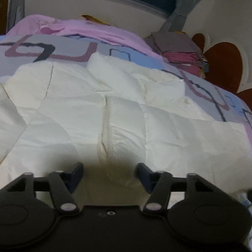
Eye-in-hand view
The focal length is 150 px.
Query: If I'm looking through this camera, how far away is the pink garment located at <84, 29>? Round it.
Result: 0.48 m
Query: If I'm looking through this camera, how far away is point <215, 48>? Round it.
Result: 1.17 m
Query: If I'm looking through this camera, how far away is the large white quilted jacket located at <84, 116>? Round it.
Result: 0.19 m
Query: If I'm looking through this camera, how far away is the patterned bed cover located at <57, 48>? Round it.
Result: 0.31 m
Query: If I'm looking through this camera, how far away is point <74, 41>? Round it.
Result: 0.37 m
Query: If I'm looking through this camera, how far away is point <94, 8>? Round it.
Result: 1.15 m
